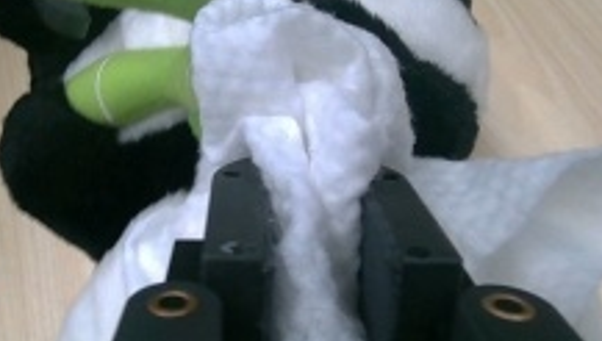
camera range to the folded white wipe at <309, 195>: 9.2 cm
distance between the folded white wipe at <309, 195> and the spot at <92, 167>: 8.6 cm
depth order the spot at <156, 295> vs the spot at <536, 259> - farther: The spot at <536, 259>
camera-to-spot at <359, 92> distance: 9.7 cm
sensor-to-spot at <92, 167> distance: 15.6 cm
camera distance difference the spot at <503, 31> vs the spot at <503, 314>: 21.7 cm
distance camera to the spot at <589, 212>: 11.1 cm
